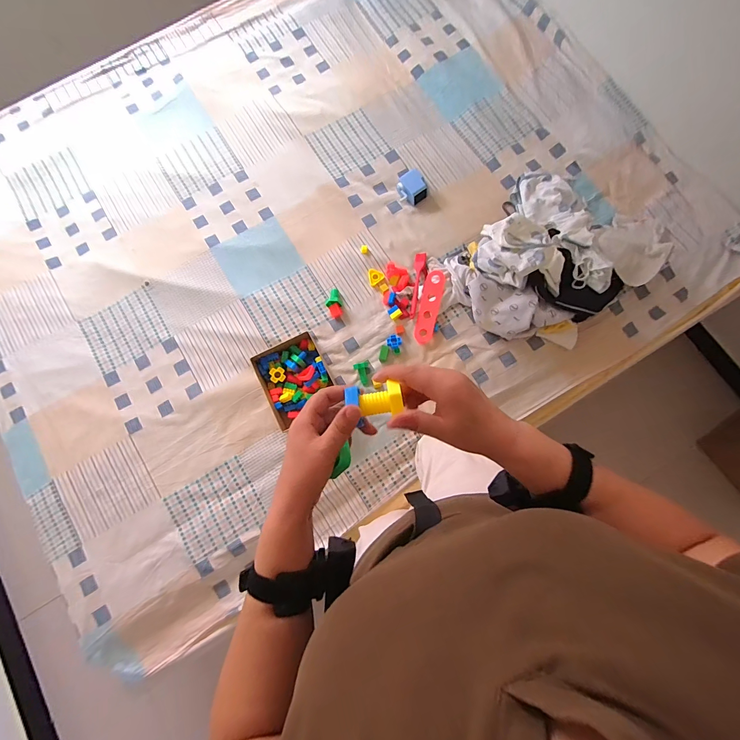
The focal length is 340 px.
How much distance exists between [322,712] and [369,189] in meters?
1.112

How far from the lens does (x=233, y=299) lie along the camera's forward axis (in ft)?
3.173

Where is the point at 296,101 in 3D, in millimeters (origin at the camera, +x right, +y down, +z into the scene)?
(-233, -857, 1096)

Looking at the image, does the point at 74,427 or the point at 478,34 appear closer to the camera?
the point at 74,427

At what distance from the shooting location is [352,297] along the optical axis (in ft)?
3.232

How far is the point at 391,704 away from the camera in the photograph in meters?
0.182

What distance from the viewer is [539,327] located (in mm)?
887

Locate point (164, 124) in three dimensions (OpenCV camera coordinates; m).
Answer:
(-0.637, -0.760, 1.066)

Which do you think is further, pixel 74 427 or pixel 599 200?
pixel 599 200

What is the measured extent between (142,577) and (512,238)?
1.271 m

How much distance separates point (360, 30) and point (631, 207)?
1.033 meters

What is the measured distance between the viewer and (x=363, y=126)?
3.588 ft

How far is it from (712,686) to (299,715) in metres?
0.206

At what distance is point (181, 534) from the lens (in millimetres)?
856

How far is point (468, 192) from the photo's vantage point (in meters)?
1.034

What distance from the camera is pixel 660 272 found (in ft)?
3.147

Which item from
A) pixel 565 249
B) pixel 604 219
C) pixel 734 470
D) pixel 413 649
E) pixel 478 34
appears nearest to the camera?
pixel 413 649

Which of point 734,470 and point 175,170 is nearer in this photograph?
point 175,170

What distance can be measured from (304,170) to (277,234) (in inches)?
8.72

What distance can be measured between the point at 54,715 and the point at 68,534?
91.6cm

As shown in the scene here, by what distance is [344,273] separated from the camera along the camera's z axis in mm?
997

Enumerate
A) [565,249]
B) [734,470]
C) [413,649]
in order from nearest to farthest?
[413,649]
[565,249]
[734,470]

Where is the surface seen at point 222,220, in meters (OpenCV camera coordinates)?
(-0.434, -0.441, 1.012)
